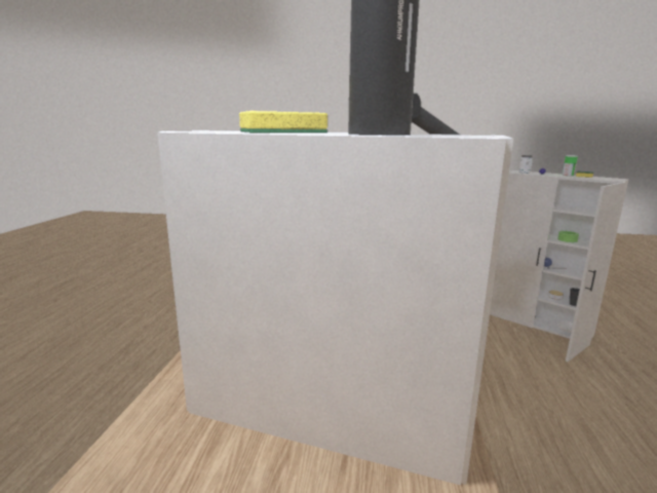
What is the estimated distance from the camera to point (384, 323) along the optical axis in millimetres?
489

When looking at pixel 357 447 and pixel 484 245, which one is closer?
pixel 484 245

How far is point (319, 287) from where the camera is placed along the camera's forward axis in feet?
1.654

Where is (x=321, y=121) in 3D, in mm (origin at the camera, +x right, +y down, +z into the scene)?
(-9, -165, 536)

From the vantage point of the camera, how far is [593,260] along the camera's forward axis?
2193mm

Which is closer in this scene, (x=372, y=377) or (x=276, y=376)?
(x=372, y=377)

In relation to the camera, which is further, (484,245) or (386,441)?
(386,441)

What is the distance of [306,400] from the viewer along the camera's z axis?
1.832 ft

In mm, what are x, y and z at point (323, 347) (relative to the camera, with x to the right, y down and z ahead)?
(-6, 131, 526)

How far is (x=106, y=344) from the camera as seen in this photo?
96.55 inches

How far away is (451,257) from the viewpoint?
17.42 inches

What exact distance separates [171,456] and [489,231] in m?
0.506

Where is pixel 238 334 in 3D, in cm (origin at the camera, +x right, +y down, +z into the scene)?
(-12.5, 12.3, 56.5)

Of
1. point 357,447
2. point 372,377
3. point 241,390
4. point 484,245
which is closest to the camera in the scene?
point 484,245

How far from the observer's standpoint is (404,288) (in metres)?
0.469

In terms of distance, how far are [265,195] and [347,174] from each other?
10.8 centimetres

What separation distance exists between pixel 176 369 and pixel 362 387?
15.89 inches

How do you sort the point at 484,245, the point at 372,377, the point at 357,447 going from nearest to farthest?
the point at 484,245 → the point at 372,377 → the point at 357,447

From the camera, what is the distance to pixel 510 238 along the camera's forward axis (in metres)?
2.688

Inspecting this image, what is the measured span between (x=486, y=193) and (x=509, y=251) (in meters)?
2.526

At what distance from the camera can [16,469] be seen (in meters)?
1.561

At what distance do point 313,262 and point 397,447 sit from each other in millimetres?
269

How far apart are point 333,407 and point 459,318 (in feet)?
0.707
